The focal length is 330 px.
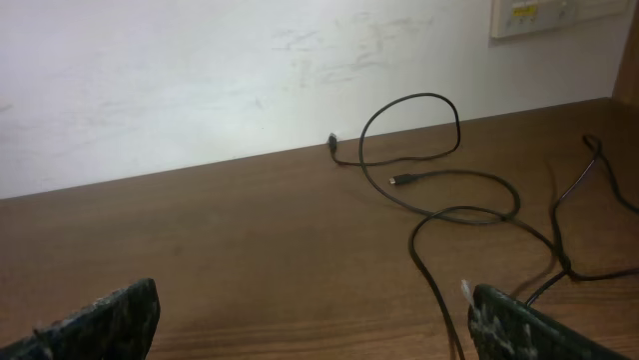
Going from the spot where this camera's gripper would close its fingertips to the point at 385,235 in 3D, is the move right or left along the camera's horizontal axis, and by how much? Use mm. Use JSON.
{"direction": "right", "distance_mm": 80}

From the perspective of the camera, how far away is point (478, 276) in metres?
0.301

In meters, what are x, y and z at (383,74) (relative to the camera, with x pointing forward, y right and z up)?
(0.572, 0.119, 0.184)

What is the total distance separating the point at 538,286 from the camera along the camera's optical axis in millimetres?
281

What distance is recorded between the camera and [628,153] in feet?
1.431

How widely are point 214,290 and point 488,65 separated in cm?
57.0

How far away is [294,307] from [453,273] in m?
0.156

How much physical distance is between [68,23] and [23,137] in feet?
0.812

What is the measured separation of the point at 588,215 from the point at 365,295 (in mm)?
261

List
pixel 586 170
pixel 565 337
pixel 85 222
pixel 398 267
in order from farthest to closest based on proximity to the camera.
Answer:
pixel 85 222 → pixel 586 170 → pixel 398 267 → pixel 565 337

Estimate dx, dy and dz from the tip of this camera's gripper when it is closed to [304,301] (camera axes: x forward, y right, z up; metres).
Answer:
(0.215, -0.012, -0.083)

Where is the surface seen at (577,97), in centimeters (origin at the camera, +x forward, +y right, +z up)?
(60.6, 49.3, 15.4)

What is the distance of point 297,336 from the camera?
27.8 cm

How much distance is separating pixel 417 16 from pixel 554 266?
16.58 inches

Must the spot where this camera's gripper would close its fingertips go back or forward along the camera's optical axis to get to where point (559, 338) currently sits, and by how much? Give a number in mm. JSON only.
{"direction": "back", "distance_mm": 32}

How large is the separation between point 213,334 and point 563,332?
293 millimetres

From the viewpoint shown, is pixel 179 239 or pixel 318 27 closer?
pixel 179 239

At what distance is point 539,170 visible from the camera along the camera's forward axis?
1.427 feet

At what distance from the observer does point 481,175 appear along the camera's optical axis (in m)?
0.446

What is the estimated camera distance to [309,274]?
1.113 ft

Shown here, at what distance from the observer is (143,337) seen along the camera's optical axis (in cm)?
8.7

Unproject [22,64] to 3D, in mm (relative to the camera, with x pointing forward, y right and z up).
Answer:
(548, -501, 195)

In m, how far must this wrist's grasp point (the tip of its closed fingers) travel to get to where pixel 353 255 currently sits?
0.267

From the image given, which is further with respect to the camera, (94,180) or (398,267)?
(94,180)

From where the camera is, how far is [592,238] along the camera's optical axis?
12.54 inches

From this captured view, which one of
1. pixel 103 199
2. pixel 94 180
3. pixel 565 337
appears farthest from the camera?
pixel 94 180
